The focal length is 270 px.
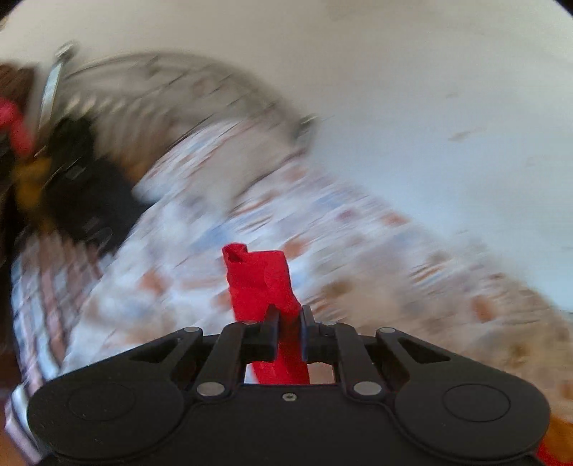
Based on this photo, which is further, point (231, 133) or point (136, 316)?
point (231, 133)

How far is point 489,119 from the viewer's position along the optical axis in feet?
3.279

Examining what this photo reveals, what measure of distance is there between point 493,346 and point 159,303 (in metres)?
0.606

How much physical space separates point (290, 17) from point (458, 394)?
180.8cm

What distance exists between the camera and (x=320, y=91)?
5.336 feet

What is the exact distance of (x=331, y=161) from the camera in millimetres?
1655

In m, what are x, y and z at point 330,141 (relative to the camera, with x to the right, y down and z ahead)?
(0.264, -0.686, 1.639)

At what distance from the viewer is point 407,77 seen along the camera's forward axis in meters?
1.243

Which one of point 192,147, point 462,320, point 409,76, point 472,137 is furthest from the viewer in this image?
point 409,76

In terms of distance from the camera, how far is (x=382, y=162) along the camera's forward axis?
4.727 ft

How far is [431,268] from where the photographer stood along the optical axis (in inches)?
20.90

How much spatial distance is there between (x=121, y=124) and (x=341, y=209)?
917 millimetres

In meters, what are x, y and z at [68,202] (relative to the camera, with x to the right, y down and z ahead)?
(-0.561, -0.113, 0.497)

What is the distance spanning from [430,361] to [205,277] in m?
0.460

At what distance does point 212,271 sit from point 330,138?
1423 mm

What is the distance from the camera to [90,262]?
0.464m

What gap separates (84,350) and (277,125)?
1.515 meters

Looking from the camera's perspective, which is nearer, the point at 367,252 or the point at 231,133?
the point at 367,252

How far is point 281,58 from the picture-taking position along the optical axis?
1.299 meters

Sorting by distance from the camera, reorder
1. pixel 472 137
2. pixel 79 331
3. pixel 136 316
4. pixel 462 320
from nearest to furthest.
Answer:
pixel 79 331 < pixel 136 316 < pixel 462 320 < pixel 472 137

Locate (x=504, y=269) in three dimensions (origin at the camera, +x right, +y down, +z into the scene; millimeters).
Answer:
(1107, 114, 1054)

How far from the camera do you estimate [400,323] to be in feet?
1.278

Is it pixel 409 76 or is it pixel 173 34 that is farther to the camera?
pixel 409 76
